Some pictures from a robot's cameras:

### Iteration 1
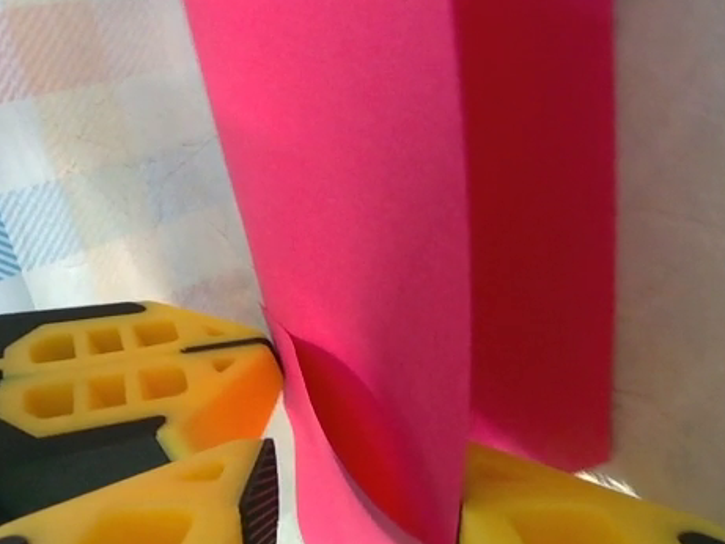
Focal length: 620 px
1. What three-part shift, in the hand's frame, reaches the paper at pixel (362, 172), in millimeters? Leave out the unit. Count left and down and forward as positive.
[-2, -39, +22]

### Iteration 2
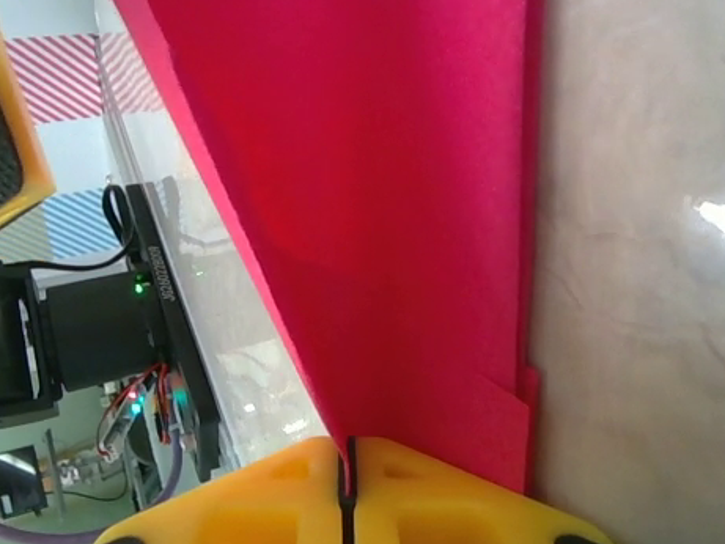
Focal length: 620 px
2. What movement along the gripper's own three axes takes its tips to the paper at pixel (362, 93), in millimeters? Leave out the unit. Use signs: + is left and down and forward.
[-1, -56, +5]
